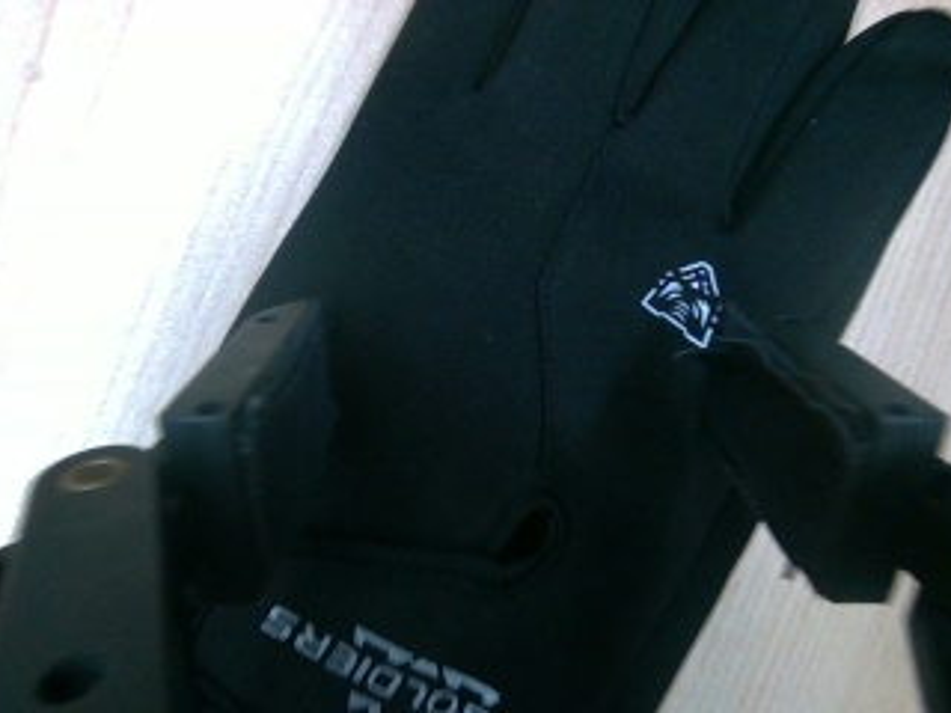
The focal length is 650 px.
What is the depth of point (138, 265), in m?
0.13
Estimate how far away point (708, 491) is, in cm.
10.9
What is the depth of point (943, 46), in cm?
12.8
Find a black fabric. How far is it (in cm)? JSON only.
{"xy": [616, 161], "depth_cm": 11.4}
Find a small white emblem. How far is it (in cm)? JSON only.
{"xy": [682, 298], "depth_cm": 11.0}
